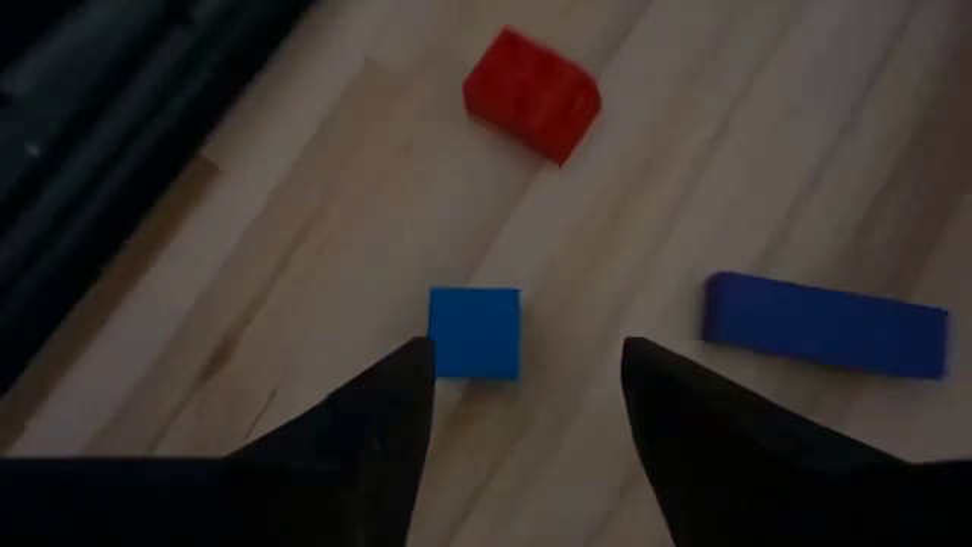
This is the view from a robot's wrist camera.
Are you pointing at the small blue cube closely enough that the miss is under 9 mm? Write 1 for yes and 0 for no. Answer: 0
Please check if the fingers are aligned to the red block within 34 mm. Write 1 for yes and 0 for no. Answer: 0
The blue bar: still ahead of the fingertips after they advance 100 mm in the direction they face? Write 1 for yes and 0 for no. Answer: 0
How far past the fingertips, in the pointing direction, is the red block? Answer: 99 mm.
